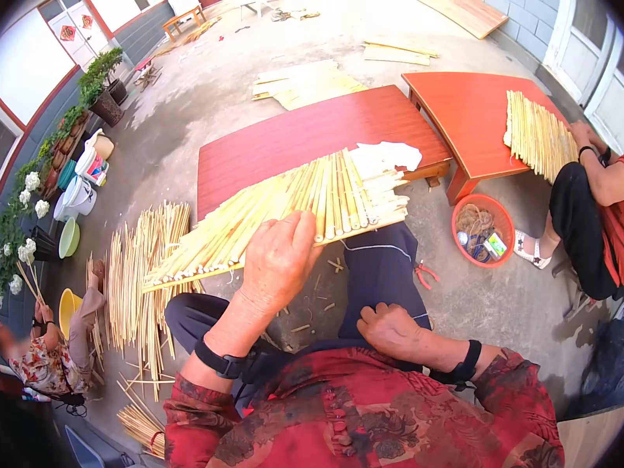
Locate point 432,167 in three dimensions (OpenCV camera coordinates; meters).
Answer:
(0.401, -0.220, 0.708)

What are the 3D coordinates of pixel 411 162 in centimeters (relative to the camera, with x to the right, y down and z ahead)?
(31.3, -22.3, 68.2)

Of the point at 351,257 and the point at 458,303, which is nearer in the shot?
the point at 351,257

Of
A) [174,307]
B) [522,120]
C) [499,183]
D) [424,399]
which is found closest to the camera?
[424,399]

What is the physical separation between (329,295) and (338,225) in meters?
0.564

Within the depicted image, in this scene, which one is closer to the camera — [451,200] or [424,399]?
[424,399]

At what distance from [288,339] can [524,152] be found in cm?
105.6

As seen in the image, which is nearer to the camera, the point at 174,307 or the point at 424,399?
the point at 424,399

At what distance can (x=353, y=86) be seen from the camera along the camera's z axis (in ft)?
3.586

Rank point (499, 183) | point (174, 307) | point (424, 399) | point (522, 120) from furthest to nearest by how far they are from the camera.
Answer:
point (499, 183), point (522, 120), point (174, 307), point (424, 399)

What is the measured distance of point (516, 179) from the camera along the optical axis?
74.6 cm

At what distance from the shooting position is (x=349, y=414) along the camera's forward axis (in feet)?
0.668

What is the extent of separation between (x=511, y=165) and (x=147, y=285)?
3.411 ft

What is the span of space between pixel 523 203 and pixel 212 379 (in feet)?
3.885

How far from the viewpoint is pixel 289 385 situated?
33.4 cm

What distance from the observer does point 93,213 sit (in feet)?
4.532

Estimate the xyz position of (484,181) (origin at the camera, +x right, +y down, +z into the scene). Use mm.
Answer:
(733, -219, 809)

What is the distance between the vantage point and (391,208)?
28.9 cm

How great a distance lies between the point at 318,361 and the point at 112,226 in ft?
5.343

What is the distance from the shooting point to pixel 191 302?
16.84 inches

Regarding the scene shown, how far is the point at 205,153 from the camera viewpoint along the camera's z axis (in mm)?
904

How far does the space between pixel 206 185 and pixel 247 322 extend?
2.363 ft

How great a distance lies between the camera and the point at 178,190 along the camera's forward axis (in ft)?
3.815
